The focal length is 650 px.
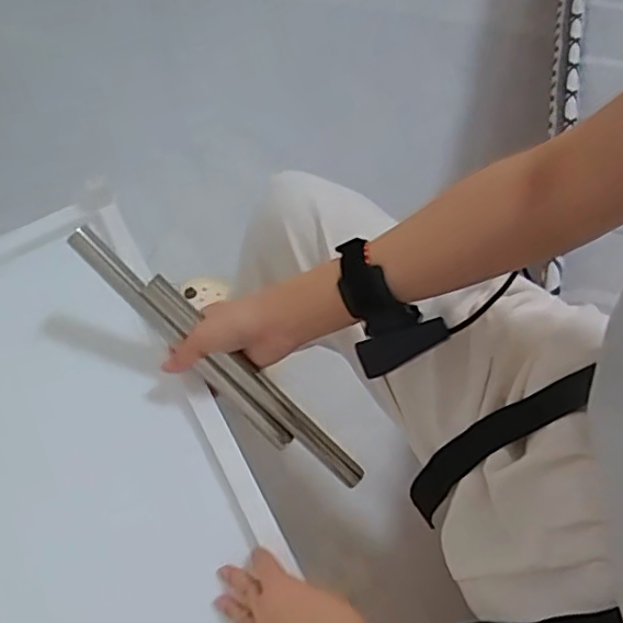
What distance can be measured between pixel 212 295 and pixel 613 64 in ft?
2.216

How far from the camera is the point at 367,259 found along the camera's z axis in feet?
1.523

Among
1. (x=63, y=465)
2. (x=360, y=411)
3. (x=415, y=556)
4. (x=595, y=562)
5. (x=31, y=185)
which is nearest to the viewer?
(x=595, y=562)

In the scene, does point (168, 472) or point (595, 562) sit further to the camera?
point (168, 472)

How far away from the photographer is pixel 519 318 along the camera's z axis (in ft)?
1.759

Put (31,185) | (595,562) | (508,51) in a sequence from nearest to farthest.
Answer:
(595,562), (31,185), (508,51)

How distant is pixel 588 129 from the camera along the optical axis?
385 mm

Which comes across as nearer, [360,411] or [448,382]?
[448,382]

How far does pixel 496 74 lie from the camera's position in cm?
177.6

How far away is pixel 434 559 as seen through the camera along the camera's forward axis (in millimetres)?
892

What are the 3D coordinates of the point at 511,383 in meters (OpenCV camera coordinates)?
(0.154, 0.055, 0.495)

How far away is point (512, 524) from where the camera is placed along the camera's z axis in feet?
1.397

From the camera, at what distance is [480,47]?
5.626 feet

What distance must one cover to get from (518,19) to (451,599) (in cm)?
148.7

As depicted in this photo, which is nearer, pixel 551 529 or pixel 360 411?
pixel 551 529

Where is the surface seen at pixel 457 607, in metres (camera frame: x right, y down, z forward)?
(0.188, 0.379, 0.827)

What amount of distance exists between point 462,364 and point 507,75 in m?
1.501

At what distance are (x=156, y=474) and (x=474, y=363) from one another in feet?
1.138

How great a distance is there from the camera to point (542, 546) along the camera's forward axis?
0.401 meters

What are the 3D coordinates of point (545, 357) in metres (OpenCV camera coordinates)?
(0.176, 0.034, 0.486)

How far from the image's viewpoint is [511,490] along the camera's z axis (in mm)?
435

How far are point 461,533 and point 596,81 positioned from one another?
1.961ft
